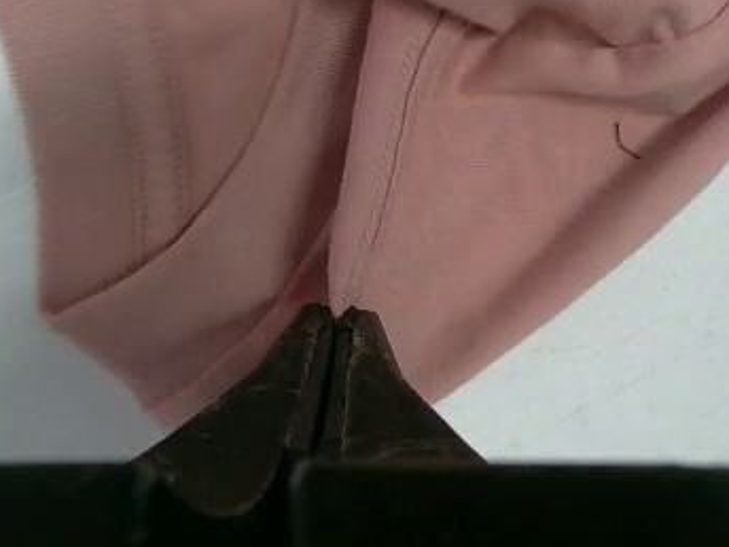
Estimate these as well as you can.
Where along the depth axis is pixel (450, 350), counting from the camera? Answer in a sentence. The camera is 7 inches from pixel (450, 350).
Camera-to-pixel (384, 126) range? Tell me briefly. 6 inches from the camera.
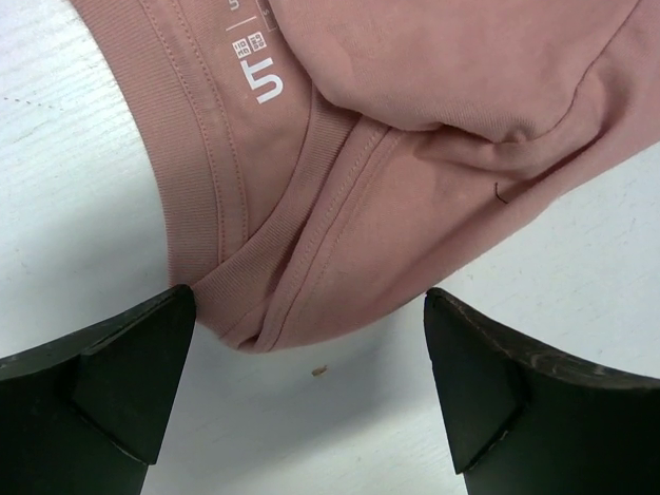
Where along the depth axis is pixel (388, 298), counting from the camera? Answer in a sentence. The camera is 6 inches from pixel (388, 298).
Camera-to-pixel (517, 26) range? Tell me briefly. 5 inches from the camera.
